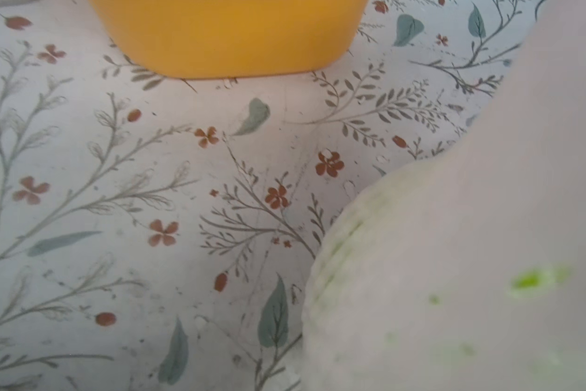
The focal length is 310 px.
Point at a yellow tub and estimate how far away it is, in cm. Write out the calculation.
Position in the image: (196, 20)
Edge pixels: (101, 19), (360, 19)
Size in the image = 360 − 101 = 259 px
Physical size ≈ 12.2 cm
Distance from the camera = focal length × physical size / size in the image = 310 × 12.2 / 259 = 14.6 cm
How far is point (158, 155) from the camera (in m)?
0.16
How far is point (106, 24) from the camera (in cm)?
14.3
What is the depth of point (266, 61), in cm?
16.9
